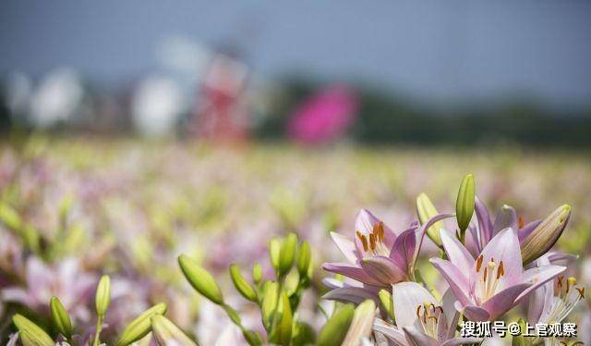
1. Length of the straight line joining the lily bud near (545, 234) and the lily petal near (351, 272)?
Approximately 223 mm
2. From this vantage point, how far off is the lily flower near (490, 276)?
Approximately 927 mm
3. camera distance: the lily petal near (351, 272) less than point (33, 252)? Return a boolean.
True
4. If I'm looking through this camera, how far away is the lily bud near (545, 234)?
Approximately 938 mm
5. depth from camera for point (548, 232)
Approximately 937 mm
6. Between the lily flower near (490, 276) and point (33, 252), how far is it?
Approximately 797 mm
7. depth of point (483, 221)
Approximately 979 mm
